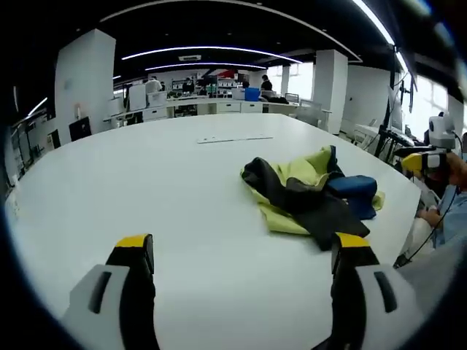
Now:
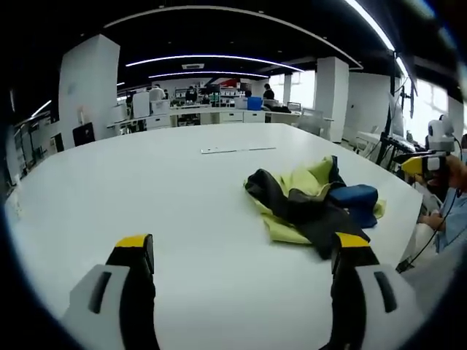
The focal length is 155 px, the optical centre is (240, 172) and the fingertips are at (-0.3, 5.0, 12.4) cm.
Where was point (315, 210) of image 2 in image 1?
[313, 199]
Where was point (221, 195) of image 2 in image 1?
[217, 185]
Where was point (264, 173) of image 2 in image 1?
[261, 162]
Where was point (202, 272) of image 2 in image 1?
[199, 266]
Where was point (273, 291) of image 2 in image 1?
[272, 284]
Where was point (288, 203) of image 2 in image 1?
[286, 192]
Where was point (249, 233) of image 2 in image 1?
[246, 225]
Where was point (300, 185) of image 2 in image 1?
[298, 174]
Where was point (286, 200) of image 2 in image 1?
[283, 189]
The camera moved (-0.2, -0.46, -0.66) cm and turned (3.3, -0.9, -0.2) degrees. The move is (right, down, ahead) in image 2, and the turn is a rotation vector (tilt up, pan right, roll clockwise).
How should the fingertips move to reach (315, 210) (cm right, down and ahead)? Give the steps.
Match in image 1: (313, 199)
Lens distortion: too large to triangulate
Depth: about 23.5 cm
Right of the camera: about 12.7 cm
Down from the camera: about 6.4 cm
From the fingertips = (right, down, depth) - fingertips = (12.7, 6.4, 23.5) - (-0.3, 5.0, 12.4) = (13.0, 1.4, 11.1) cm
Between the fingers? no
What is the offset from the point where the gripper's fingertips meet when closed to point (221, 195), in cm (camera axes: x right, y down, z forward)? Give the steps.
Match in image 1: (217, 185)
Lens distortion: small
With the camera's turn undone = (217, 185) rotated by (-3.3, 0.9, 0.2) degrees = (219, 194)
Disparity in x = 219 - 221 = -2 px, too small to triangulate
Depth: about 31.7 cm
Right of the camera = (x - centre x) * depth / focal length = (221 - 240) * 31.7 / 155 = -3.9 cm
Down from the camera = (y - centre y) * depth / focal length = (195 - 172) * 31.7 / 155 = 4.7 cm
From the fingertips = (right, down, depth) - fingertips = (-3.9, 4.7, 31.7) - (-0.3, 5.0, 12.4) = (-3.6, -0.3, 19.3) cm
Between the fingers? no
